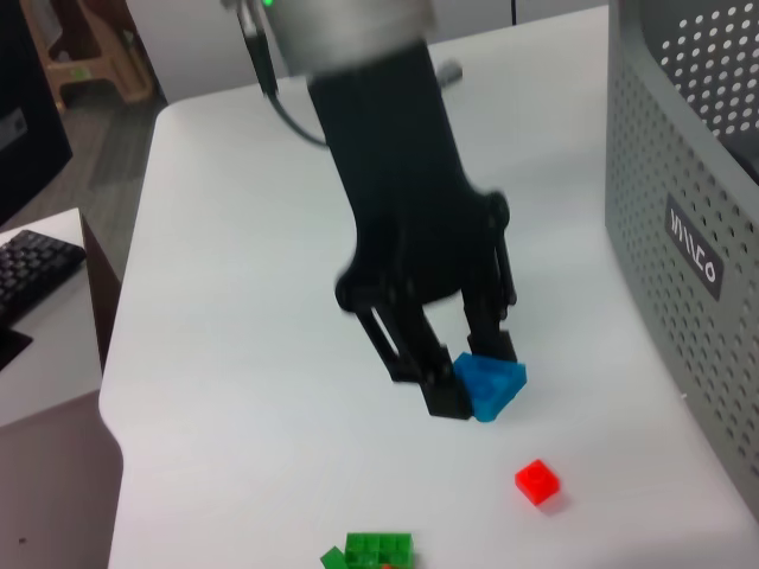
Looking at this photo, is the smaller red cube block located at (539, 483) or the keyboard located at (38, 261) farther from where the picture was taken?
the keyboard

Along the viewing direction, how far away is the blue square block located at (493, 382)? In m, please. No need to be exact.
0.35 m

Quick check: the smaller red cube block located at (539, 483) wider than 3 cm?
no

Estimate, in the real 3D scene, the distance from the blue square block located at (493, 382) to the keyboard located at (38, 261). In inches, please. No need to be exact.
29 in

